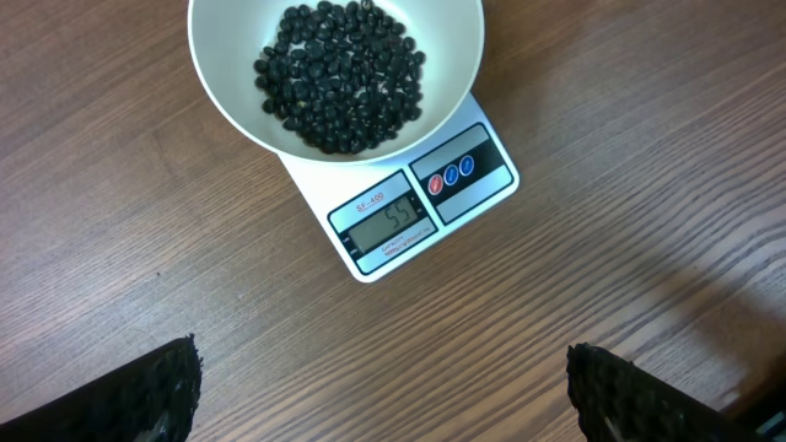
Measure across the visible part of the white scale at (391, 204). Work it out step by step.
Actual span ≈ 15.2 cm
Edge pixels: (321, 223), (489, 122)
Span in the image = √((489 - 321)² + (223 - 122)²) = 196 px
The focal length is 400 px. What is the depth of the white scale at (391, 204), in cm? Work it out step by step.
Depth = focal length × actual span / span in the image = 400 × 15.2 / 196 = 31.0 cm
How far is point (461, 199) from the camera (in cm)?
31.1
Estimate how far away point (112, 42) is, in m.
0.319
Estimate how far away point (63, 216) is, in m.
0.307
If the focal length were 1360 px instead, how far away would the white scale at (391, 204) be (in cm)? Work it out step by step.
Depth = focal length × actual span / span in the image = 1360 × 15.2 / 196 = 105.5 cm
